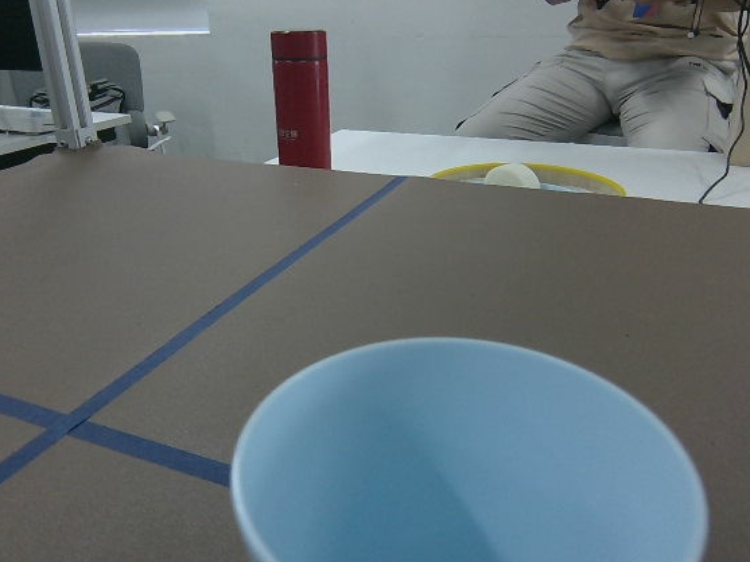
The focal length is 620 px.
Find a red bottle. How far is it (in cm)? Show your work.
Location: (299, 96)
Endpoints: (274, 101), (329, 99)
Size in the image = sqrt((329 - 274)**2 + (101 - 99)**2) = 55 px
True size ~ 6.4 cm
Distance = focal length * true size / size in the image = 620 * 6.4 / 55 = 72.1 cm
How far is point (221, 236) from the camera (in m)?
0.46
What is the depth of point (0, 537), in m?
0.20
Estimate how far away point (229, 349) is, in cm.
31.1
